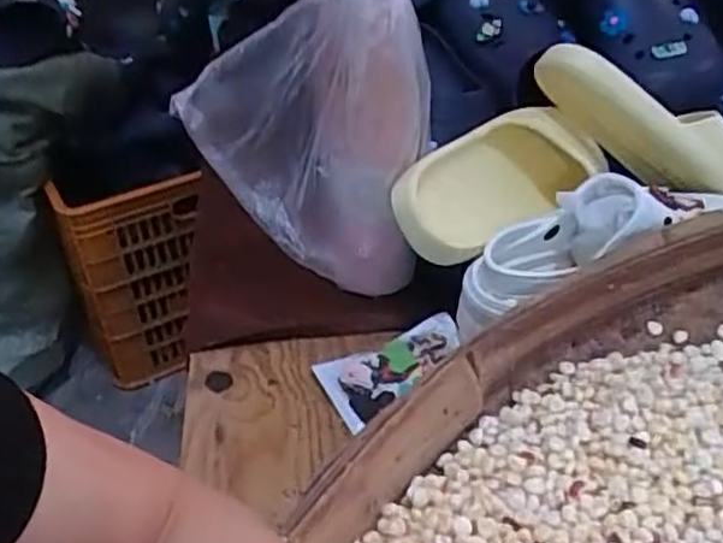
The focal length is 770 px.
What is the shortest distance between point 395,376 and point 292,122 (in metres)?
0.206

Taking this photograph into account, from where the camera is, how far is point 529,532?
413 mm

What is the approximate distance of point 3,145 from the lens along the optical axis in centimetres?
113.3

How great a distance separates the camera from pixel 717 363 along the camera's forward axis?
0.508m

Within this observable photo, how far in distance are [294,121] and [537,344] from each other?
0.246m

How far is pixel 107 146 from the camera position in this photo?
4.511 feet

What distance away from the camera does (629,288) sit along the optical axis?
520 mm

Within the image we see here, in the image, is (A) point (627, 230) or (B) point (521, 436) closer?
(B) point (521, 436)

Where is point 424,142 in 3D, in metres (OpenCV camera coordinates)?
(0.046, -0.095, 0.567)

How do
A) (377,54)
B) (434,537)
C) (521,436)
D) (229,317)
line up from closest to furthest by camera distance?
1. (434,537)
2. (521,436)
3. (377,54)
4. (229,317)

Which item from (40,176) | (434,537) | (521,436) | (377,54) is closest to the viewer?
(434,537)

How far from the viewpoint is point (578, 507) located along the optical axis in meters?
0.420

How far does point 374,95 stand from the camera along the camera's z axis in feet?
1.764

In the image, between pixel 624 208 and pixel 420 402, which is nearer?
pixel 420 402

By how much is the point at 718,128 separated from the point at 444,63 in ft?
0.778

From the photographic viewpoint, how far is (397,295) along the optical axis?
63.2 cm

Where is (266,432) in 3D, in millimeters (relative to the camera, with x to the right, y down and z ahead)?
(-66, 112, 539)

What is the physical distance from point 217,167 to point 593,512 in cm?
35.8

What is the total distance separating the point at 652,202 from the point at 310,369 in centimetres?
27.5

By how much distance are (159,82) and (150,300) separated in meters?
0.485

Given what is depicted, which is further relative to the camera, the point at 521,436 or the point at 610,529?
the point at 521,436

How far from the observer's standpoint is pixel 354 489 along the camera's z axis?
40.7 centimetres

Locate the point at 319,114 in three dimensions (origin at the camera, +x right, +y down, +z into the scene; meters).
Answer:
(-0.031, -0.116, 0.567)
